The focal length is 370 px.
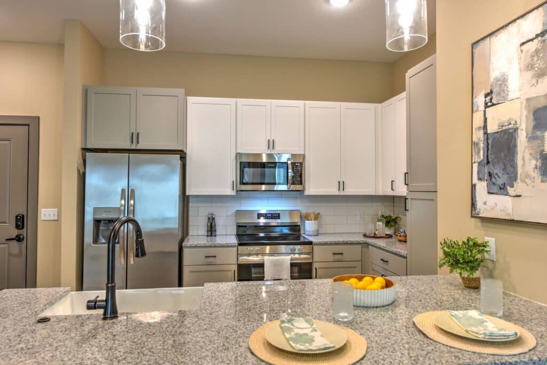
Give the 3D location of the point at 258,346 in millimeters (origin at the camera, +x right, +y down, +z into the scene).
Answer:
(-45, 480, 1095)

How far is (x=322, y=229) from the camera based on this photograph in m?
4.20

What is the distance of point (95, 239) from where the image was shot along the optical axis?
10.7ft

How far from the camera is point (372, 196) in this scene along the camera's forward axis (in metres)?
4.31

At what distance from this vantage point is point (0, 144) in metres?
3.71

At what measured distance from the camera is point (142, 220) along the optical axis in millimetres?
3295

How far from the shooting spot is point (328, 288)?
1.74 metres

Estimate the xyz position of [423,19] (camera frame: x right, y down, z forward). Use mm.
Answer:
(533, -577, 1322)

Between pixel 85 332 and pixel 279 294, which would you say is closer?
pixel 85 332

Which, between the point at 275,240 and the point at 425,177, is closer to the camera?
the point at 425,177

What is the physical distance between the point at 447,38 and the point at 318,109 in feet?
5.96

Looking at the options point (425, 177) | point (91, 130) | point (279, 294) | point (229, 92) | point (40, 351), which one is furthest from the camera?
point (229, 92)

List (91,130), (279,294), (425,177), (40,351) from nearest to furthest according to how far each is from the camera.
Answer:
1. (40,351)
2. (279,294)
3. (425,177)
4. (91,130)

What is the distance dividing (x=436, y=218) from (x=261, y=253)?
5.41 ft

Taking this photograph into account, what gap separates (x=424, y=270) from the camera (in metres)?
2.52

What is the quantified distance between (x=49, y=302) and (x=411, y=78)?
2.59 m

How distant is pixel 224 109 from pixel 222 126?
173 millimetres

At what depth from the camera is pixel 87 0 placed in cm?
298

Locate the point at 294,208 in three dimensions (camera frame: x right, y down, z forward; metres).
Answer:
(0.23, 0.29, 4.15)

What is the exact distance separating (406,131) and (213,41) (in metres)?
2.17

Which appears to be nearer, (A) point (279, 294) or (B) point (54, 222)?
(A) point (279, 294)

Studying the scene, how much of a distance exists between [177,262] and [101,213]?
2.58 feet

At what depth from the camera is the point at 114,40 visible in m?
3.77
